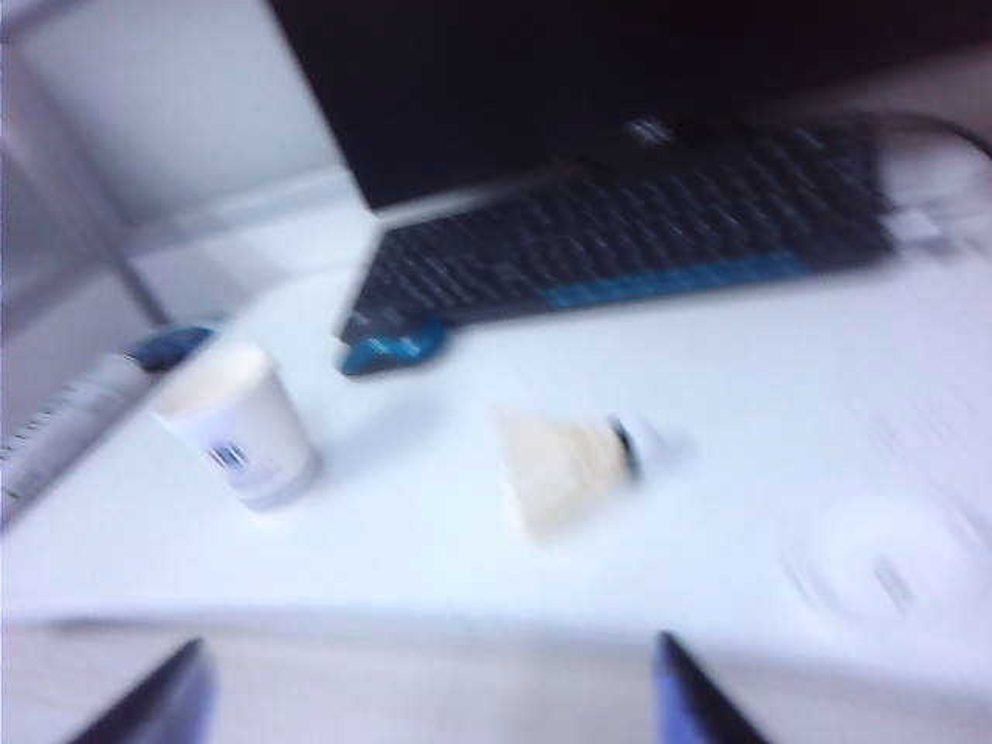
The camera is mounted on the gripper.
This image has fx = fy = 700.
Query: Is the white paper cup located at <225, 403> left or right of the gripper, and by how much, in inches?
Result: That's 6.0 inches to the left.
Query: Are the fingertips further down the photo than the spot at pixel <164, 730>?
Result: No.
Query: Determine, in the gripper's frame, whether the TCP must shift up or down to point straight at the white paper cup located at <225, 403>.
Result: Go down.
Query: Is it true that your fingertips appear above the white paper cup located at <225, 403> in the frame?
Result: No.
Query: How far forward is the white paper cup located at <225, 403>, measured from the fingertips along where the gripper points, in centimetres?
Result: Looks like 26.2 centimetres.
